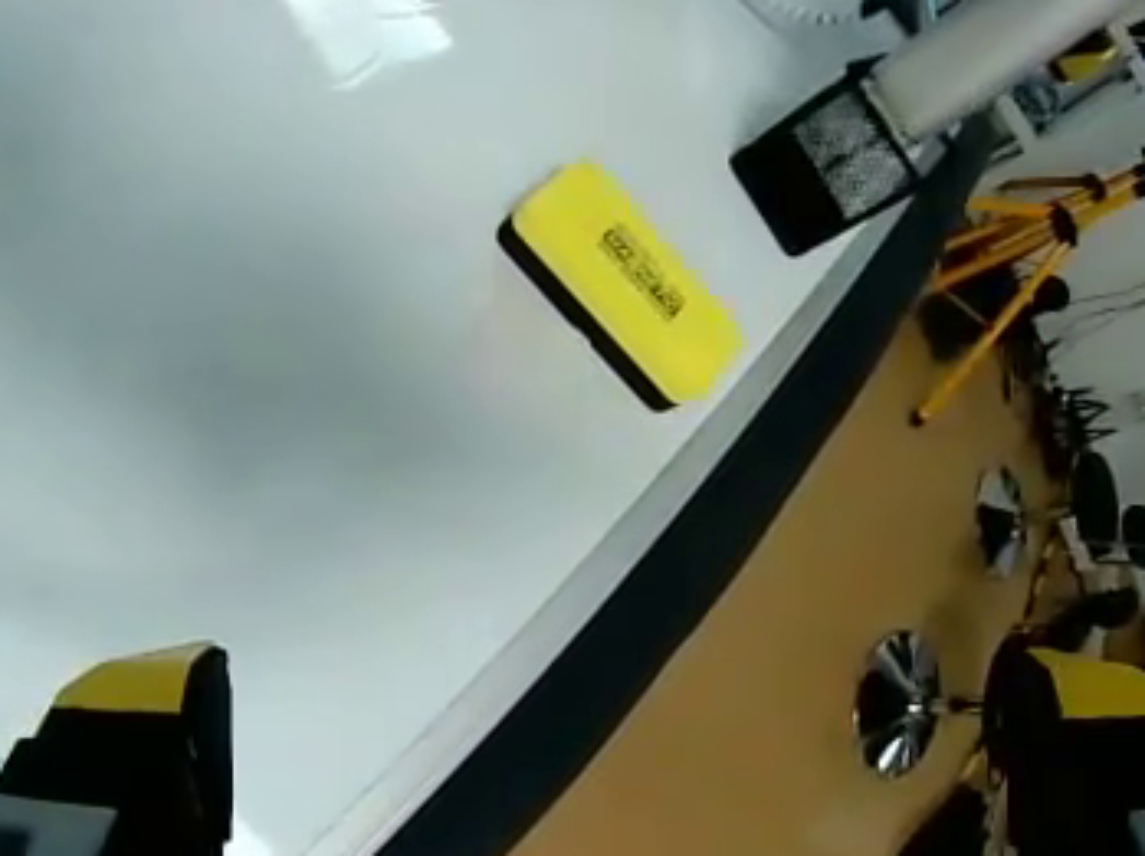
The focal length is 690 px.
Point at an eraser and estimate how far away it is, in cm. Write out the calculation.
Pixel: (621, 286)
Endpoints: (536, 187), (717, 385)
Span in pixels = √((717 - 536)² + (385 - 187)²) = 268 px
Actual span ≈ 11.2 cm
Distance from the camera = focal length · actual span / span in pixels = 690 · 11.2 / 268 = 28.8 cm
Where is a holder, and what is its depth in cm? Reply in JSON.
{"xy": [818, 165], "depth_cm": 35.9}
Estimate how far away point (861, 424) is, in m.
1.646
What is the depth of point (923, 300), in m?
2.013
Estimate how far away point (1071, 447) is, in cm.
235.9
